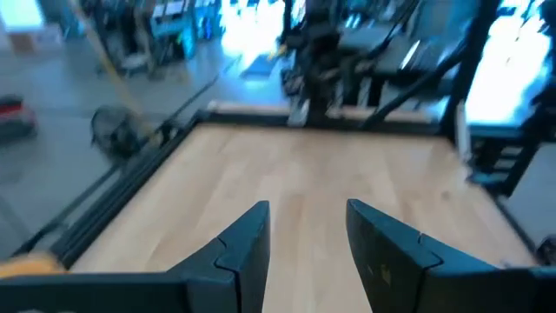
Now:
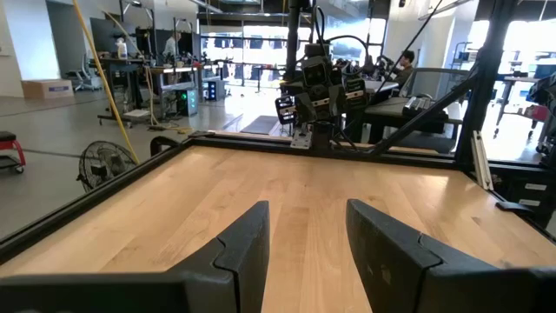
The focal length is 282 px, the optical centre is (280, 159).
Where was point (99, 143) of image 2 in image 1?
[105, 111]
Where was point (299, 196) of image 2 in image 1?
[296, 179]
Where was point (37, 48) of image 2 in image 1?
out of view
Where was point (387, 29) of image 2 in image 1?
out of view
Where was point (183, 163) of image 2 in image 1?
[193, 146]
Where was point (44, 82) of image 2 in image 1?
[30, 31]
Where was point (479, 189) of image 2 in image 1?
[456, 162]
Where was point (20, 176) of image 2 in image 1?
[36, 140]
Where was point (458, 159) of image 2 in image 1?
[443, 126]
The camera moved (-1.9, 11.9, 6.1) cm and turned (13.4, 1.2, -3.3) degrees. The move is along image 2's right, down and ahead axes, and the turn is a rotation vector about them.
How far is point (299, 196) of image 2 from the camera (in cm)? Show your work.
Match in image 1: (296, 179)
Lens distortion: small
With the camera's turn undone = (296, 179) rotated by (-13.4, -1.2, 3.3) degrees = (287, 248)
Disparity in y = 248 - 196 = 52 px
Pixels from centre = 248 - 159 = 89 px
Depth = (focal length * move down - pixels from centre * move ahead) / disparity = (282 * 11.9 - 89 * 6.1) / 52 = (3355.8 - 542.9) / 52 = 2812.9 / 52 = 54.1 cm
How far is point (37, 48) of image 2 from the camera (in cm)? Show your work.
Match in image 1: out of view, so can't triangulate
Depth ≈ 487.9 cm
